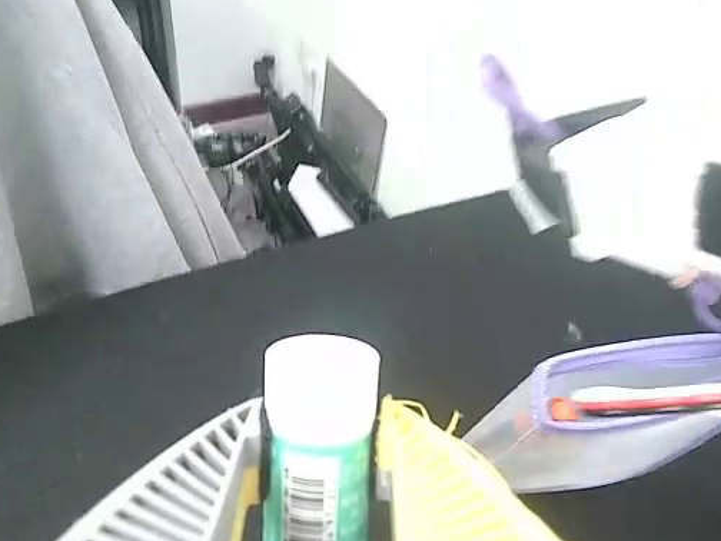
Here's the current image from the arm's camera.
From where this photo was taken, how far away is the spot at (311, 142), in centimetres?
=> 161.6 cm
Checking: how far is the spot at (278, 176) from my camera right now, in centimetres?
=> 165.1 cm
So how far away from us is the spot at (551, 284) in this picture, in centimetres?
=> 59.7 cm
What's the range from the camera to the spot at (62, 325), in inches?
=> 20.1 in
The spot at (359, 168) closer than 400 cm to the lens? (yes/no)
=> yes
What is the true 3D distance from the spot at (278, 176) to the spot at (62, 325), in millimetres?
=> 1176 mm
